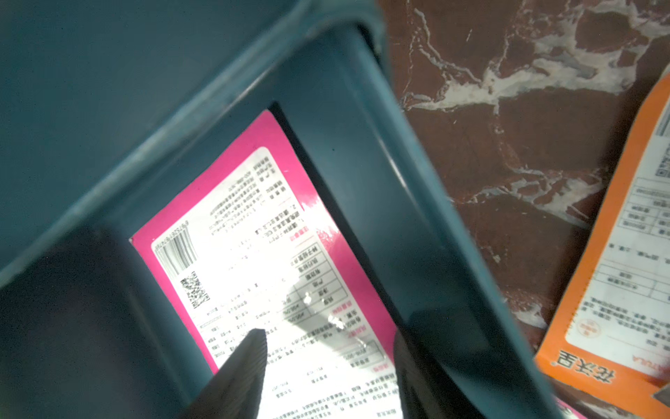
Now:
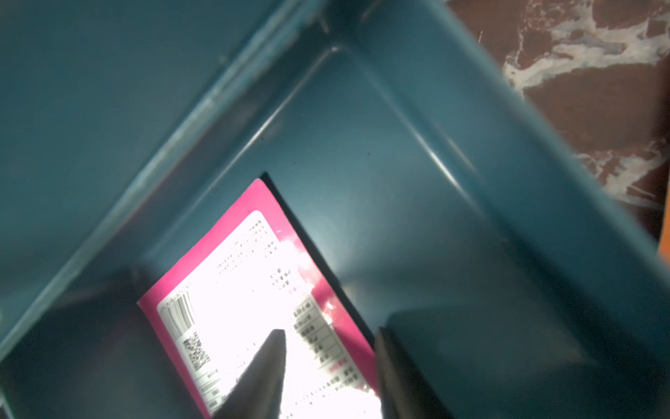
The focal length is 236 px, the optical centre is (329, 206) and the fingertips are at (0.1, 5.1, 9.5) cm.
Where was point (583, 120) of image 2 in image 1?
[545, 138]
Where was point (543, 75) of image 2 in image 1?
[519, 88]
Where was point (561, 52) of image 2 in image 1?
[539, 67]
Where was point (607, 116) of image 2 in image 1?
[566, 138]
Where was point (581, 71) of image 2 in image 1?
[553, 90]
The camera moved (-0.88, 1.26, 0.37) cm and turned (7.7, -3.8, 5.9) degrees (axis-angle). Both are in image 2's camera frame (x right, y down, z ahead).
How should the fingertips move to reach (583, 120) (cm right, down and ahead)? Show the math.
In image 1: (545, 138)
Lens distortion: small
Corrected for the turn = (545, 138) rotated by (-7.7, 3.8, -5.9) degrees = (560, 145)
Shift in y = 145 - 120 = 25 px
Pixels from centre = 145 - 206 = -61 px
Depth = (focal length * move down - pixels from centre * move ahead) / shift = (236 * 1.26 - (-61) * 0.37) / 25 = (297.36 - (-22.57)) / 25 = 319.93 / 25 = 12.8 cm
Right of the camera ~ 13.9 cm
Down from the camera ~ -4.3 cm
From the fingertips = (right, down, depth) - fingertips = (13.9, -4.3, 12.8) - (0.1, 5.1, 9.5) = (13.8, -9.4, 3.3) cm
If I closed now, would that point be between the fingertips? no
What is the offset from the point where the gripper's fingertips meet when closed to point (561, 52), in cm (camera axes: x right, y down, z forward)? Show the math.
In image 1: (539, 67)
Lens distortion: small
Corrected for the turn = (539, 67) rotated by (-7.7, 3.8, -5.9) degrees = (537, 79)
Shift in y = 79 - 52 = 27 px
Pixels from centre = 79 - 206 = -127 px
Depth = (focal length * move down - pixels from centre * move ahead) / shift = (236 * 1.26 - (-127) * 0.37) / 27 = (297.36 - (-46.99)) / 27 = 344.35 / 27 = 12.8 cm
Right of the camera ~ 12.7 cm
Down from the camera ~ -7.8 cm
From the fingertips = (right, down, depth) - fingertips = (12.7, -7.8, 12.8) - (0.1, 5.1, 9.5) = (12.6, -12.9, 3.3) cm
If I closed now, would that point be between the fingertips? no
